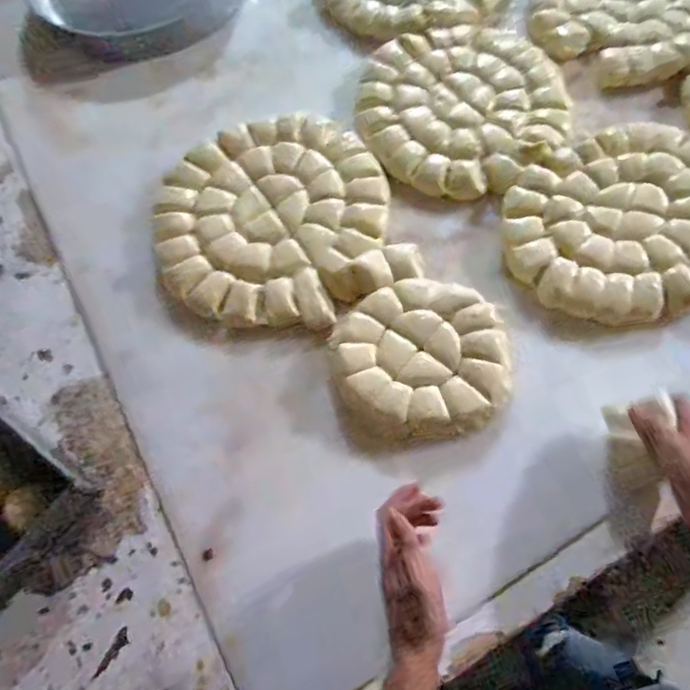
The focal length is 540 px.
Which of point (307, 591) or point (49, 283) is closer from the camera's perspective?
point (307, 591)

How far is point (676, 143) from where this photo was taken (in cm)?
59.6

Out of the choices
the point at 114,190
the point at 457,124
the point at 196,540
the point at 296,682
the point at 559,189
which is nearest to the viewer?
the point at 296,682

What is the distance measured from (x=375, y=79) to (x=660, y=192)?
386mm

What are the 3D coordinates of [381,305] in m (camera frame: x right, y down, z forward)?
(0.042, -0.042, 0.576)

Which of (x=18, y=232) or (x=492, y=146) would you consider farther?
(x=18, y=232)

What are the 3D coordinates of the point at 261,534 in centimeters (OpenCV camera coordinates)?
(-7.7, 18.5, 53.8)

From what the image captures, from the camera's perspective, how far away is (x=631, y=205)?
597 mm

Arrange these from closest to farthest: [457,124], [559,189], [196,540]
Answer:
[196,540]
[559,189]
[457,124]

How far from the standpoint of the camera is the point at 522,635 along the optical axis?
45.7 centimetres

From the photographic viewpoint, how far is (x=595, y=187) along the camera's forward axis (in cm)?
58.9

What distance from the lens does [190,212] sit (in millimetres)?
671

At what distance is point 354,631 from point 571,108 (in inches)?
25.50

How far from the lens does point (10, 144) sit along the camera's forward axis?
0.777 meters

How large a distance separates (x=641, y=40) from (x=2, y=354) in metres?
0.865

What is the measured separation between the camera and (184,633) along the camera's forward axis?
50.2cm

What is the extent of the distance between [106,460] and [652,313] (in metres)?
0.585

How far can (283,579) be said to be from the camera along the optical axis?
0.526 m

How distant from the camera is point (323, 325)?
593 mm

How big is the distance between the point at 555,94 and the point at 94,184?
608mm

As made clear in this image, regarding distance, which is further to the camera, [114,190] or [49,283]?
[114,190]

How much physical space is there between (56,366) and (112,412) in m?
0.091

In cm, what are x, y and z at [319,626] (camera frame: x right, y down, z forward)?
(-2.1, 26.5, 51.3)
